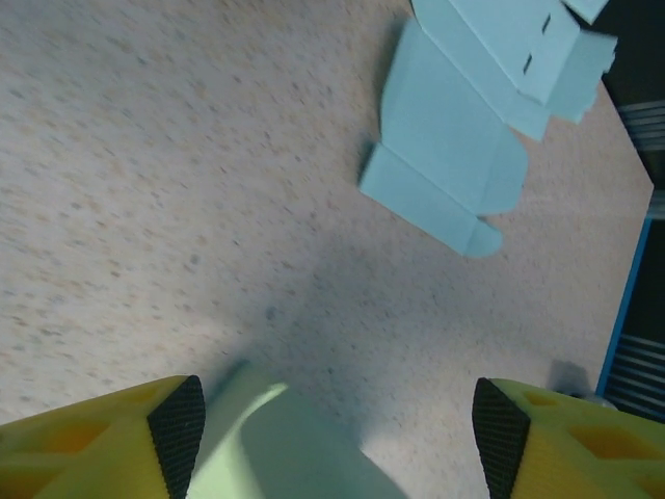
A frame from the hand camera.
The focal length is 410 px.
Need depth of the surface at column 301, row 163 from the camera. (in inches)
10.5 in.
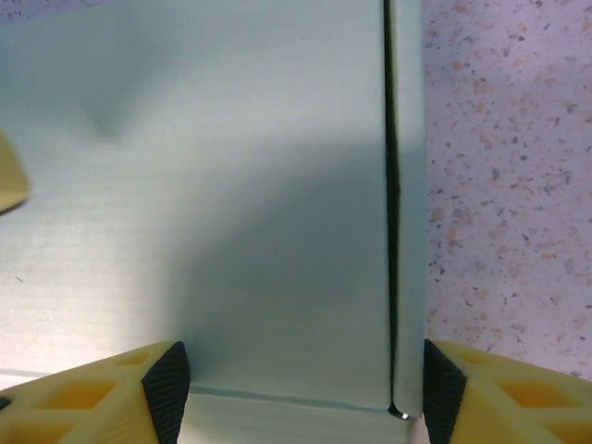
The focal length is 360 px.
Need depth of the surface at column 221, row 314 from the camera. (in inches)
3.6 in.
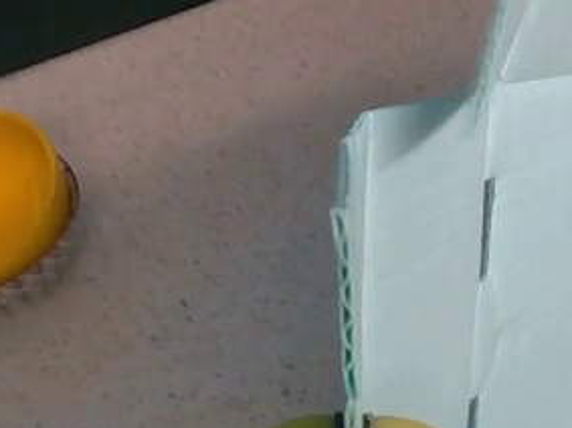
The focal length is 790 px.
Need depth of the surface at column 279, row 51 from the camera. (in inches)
23.7 in.
